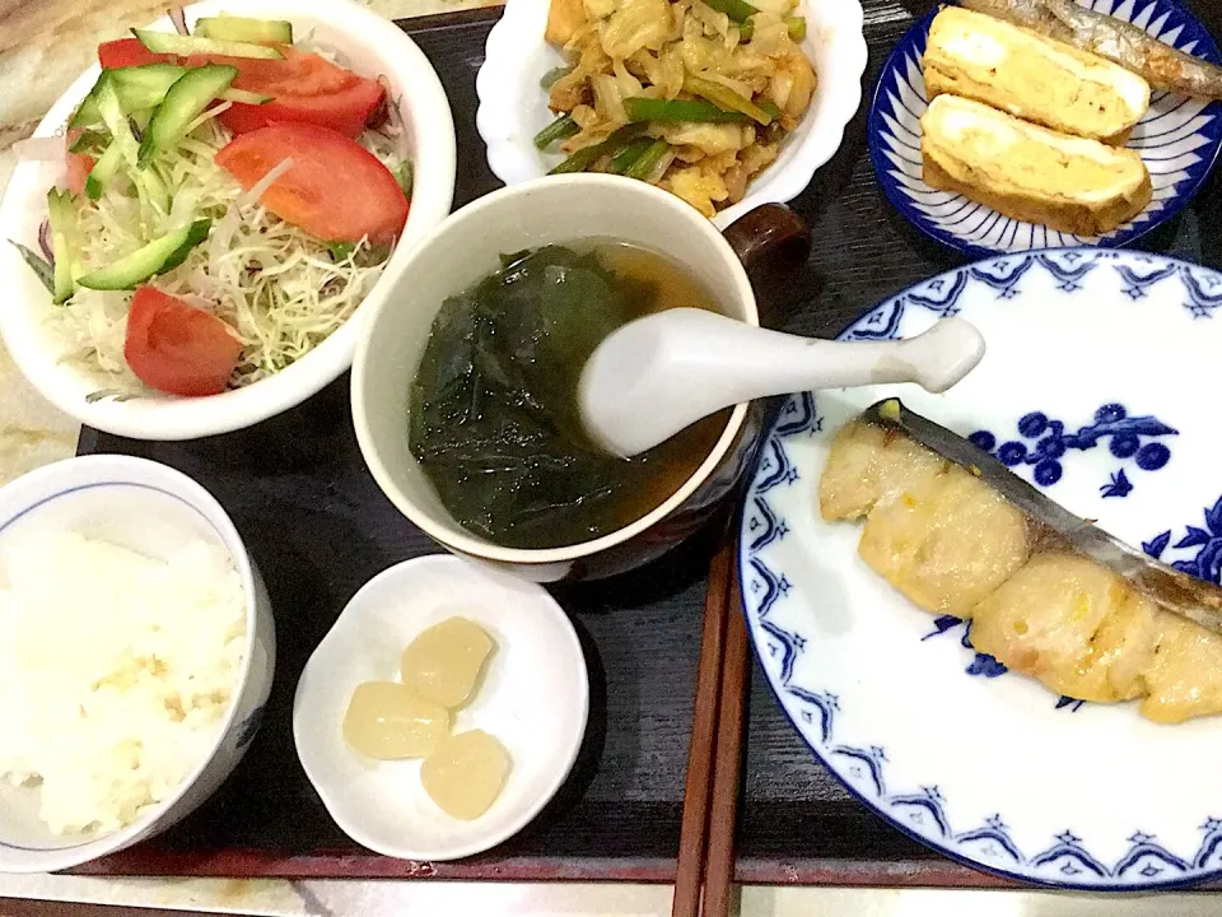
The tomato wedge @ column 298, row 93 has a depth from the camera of 509mm.
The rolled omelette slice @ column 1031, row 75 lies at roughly 487mm from the camera.
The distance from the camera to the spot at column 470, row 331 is 418mm.
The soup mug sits 422mm from the camera.
